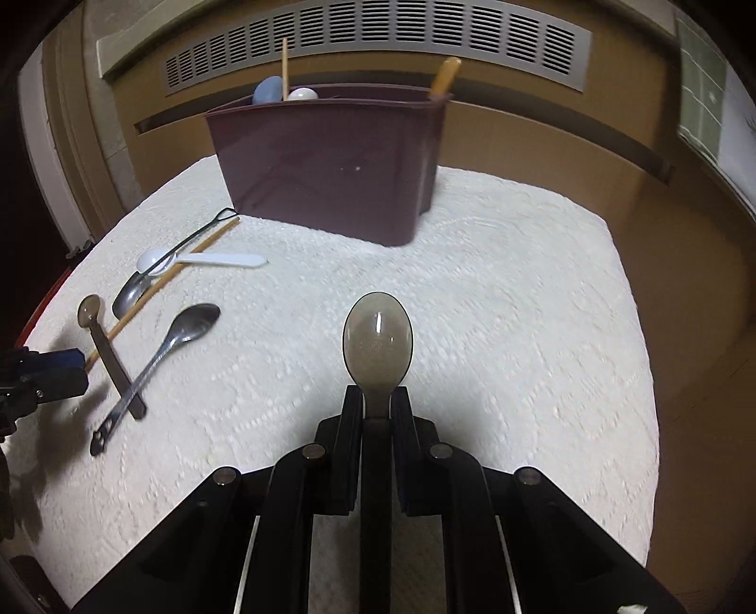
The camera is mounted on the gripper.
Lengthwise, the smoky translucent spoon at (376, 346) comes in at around 2.4in.
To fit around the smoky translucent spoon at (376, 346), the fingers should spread 1.2in.
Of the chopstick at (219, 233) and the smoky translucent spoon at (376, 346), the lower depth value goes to the smoky translucent spoon.
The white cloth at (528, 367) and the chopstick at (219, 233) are 10.0in apart.
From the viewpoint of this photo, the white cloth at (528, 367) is 5.6in away.
